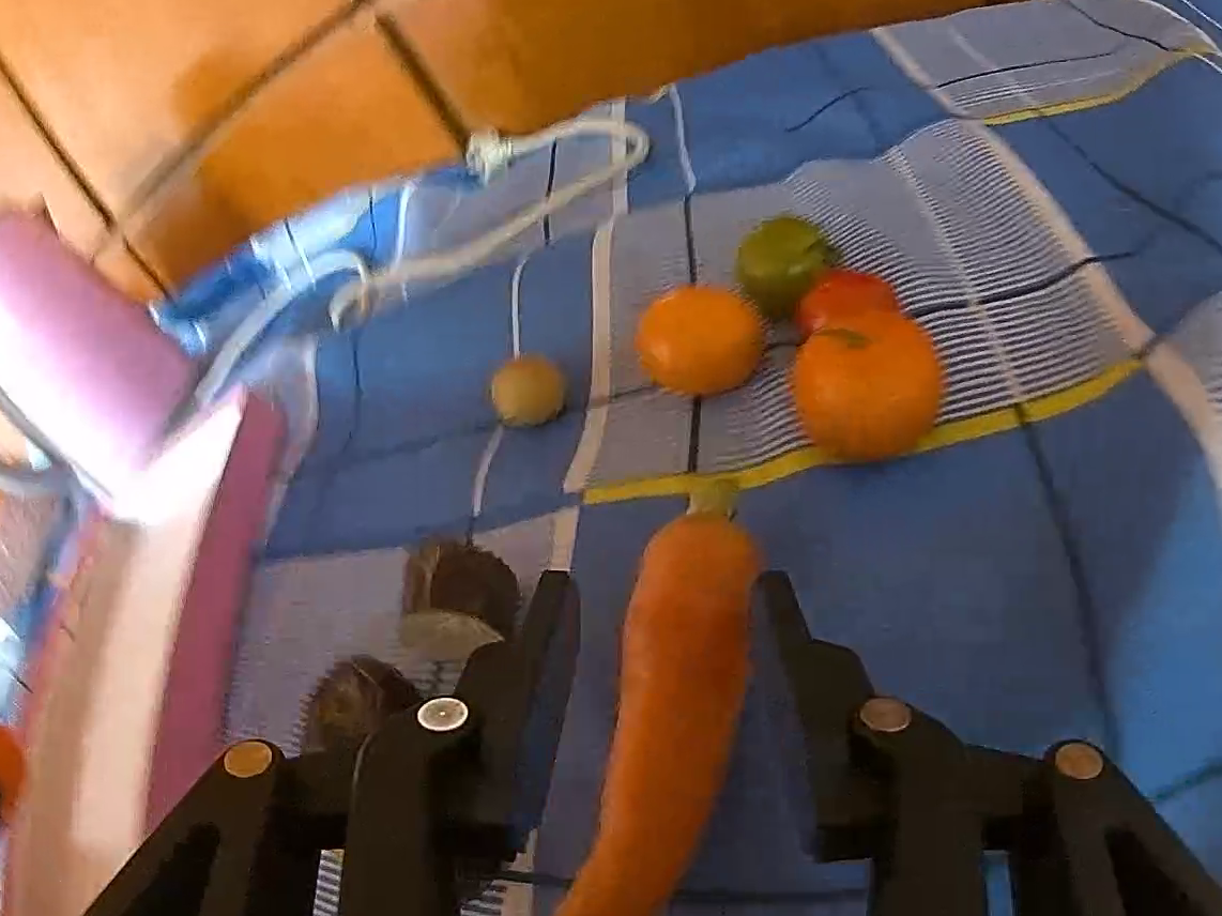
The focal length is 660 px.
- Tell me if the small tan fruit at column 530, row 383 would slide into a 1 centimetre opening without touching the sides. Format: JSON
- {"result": false}
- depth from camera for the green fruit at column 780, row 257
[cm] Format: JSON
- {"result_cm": 20.2}
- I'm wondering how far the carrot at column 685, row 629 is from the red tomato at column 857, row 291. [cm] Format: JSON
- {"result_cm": 11.3}
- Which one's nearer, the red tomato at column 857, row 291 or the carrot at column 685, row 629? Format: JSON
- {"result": "carrot"}
